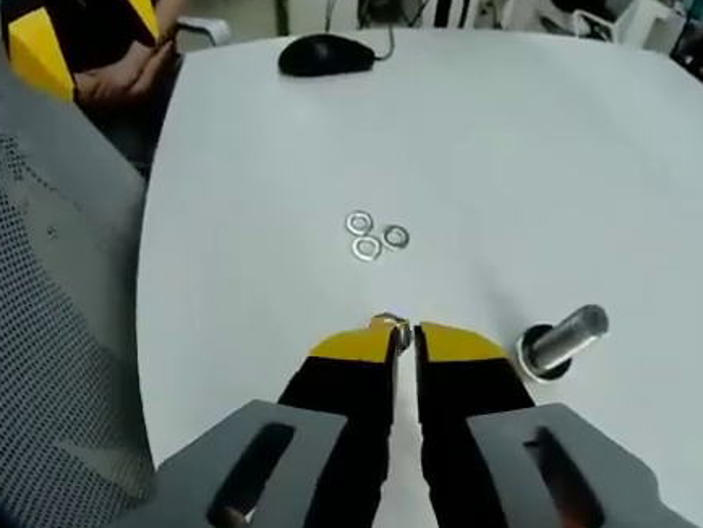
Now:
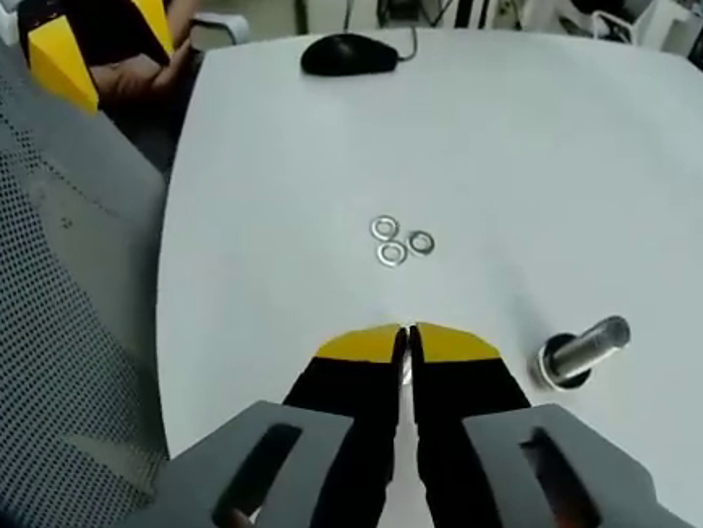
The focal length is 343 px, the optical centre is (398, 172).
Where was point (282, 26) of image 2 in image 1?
[263, 29]
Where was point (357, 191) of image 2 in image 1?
[333, 189]
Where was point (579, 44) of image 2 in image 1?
[557, 42]
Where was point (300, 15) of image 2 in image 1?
[281, 18]
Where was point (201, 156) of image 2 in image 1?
[181, 157]
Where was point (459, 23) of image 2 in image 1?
[438, 23]
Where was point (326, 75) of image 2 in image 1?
[303, 75]
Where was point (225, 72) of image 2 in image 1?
[205, 73]
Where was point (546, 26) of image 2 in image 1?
[526, 26]
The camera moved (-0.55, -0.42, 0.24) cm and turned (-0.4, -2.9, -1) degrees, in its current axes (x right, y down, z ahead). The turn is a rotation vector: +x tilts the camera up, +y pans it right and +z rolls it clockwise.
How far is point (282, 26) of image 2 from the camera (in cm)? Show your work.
In image 1: (263, 29)
Lens distortion: too large to triangulate
Depth ≈ 223.2 cm
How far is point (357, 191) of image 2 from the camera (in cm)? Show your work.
In image 1: (333, 189)
Lens distortion: small
Corrected for the turn = (333, 189) rotated by (0.4, 2.9, 1) degrees = (351, 185)
Shift in x = 351 - 357 = -6 px, too small to triangulate
Depth ≈ 25.6 cm
